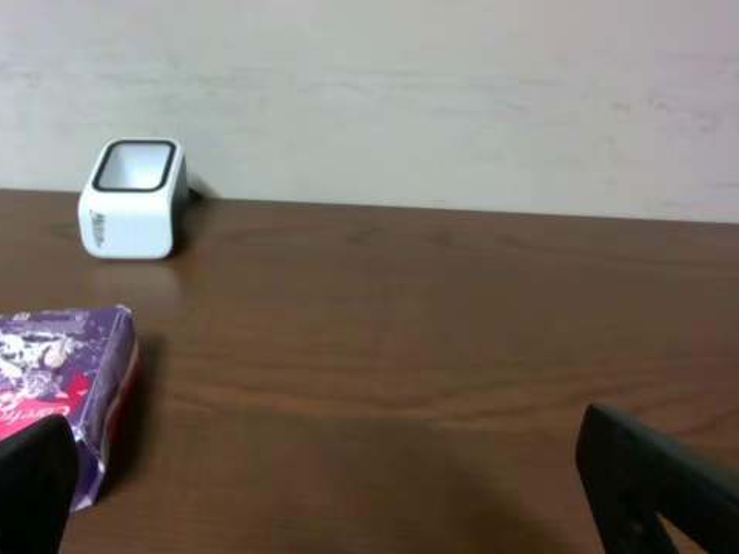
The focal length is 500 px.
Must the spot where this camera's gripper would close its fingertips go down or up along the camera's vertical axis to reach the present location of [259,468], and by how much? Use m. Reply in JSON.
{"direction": "down", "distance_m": 0.075}

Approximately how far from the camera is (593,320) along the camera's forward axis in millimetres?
430

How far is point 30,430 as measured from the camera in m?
0.079

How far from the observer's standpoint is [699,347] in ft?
1.342

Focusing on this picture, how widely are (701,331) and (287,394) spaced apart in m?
0.334

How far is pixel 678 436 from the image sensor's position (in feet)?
1.071

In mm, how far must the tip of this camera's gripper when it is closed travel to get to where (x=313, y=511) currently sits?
189

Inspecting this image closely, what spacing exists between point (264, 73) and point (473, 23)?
222 millimetres

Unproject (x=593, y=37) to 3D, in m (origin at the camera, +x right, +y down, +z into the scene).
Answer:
(0.224, -0.241, 0.525)

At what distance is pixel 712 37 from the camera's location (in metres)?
0.529

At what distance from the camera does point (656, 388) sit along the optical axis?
0.363 m

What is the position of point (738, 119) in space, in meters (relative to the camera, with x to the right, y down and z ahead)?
(0.390, -0.168, 0.570)

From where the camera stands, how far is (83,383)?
0.793 feet

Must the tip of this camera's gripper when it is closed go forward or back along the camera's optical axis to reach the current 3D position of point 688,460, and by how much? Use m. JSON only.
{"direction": "back", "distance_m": 0.020}

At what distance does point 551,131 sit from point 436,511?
0.448m

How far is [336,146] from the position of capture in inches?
22.67

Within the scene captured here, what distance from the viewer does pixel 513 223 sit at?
1.920ft

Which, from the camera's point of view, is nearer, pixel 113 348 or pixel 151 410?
pixel 113 348

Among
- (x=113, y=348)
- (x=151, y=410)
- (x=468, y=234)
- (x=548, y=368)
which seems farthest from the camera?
(x=468, y=234)

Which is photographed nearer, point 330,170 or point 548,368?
point 548,368

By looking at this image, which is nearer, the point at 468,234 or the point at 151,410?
the point at 151,410

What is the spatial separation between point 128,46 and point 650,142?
0.582 m

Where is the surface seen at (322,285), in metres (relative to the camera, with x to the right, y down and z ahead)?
(-0.043, 0.008, 0.449)

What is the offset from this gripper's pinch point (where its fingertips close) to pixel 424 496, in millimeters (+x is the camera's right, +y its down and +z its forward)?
(39, 84, 180)

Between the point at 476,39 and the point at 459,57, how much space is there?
2.3 cm

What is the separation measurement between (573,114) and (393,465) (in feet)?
1.458

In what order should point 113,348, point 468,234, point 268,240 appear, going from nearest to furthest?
point 113,348
point 268,240
point 468,234
